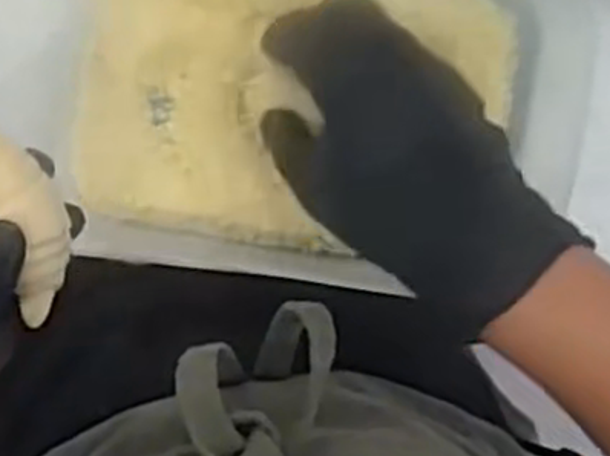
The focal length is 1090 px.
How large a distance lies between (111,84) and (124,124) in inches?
0.75

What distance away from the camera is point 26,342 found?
1.653 feet

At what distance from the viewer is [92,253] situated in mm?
494

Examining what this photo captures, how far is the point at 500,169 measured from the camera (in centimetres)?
43.2

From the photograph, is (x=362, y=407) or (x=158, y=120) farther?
(x=158, y=120)

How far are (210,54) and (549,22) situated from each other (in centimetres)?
15.9

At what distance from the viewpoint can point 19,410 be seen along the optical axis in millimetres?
498

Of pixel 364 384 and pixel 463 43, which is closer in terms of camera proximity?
pixel 364 384

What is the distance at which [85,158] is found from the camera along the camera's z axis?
19.45 inches

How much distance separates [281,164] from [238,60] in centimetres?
5.8

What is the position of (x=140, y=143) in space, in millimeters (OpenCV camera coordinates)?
(-76, -39, 500)

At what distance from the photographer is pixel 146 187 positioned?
0.499 meters

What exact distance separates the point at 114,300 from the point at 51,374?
45 millimetres

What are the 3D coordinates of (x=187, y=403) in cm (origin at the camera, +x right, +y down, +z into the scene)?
(-4.1, 6.2, 38.3)

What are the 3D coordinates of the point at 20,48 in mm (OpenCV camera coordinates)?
(-133, -84, 507)

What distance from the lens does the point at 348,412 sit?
1.389 feet

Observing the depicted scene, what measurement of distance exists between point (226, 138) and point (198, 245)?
0.051m

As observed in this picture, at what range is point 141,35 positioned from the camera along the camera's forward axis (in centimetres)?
49.6

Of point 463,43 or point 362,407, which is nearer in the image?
point 362,407

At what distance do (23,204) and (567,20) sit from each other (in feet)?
0.944

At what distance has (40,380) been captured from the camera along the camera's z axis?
1.642ft
